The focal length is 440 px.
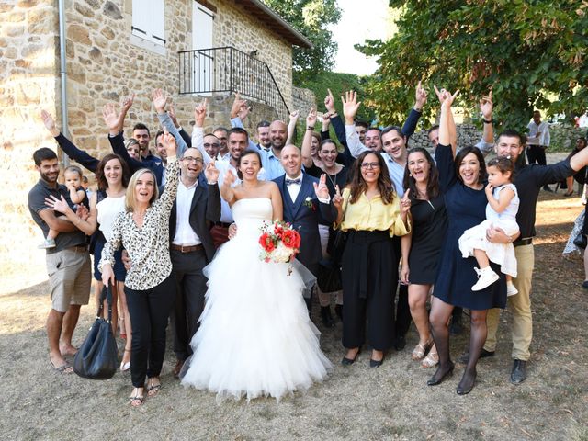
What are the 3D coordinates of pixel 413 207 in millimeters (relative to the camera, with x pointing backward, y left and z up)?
(-3986, -1084, 120)

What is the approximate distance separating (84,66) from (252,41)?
7834 mm

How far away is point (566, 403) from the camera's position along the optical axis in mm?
3412

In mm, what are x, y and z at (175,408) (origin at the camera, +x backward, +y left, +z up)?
(-3512, 948, -1497)

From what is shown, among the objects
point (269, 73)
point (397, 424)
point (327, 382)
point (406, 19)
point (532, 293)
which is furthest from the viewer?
point (269, 73)

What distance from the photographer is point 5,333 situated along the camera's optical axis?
5.09 metres

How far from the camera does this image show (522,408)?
3.37 meters

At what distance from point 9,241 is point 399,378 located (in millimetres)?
7483

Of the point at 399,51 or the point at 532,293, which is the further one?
the point at 399,51

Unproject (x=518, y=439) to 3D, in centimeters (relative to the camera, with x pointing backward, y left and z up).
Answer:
(-302, -154, -150)

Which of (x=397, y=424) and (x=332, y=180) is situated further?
(x=332, y=180)

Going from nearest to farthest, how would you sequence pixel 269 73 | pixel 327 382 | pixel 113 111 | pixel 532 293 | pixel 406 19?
pixel 327 382 → pixel 113 111 → pixel 532 293 → pixel 406 19 → pixel 269 73

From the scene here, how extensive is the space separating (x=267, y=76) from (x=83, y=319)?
11.6 m

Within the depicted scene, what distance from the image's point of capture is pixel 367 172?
400 centimetres

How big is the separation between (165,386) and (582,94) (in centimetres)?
514

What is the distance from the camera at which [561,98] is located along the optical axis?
4965mm

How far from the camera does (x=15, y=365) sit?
4.33 m

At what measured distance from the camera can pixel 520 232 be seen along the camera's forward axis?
365 cm

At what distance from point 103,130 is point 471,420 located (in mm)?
7852

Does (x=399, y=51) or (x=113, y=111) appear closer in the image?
(x=113, y=111)

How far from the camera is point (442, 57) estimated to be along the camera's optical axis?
7.05 meters

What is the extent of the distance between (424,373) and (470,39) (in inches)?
172

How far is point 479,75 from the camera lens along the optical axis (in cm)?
586
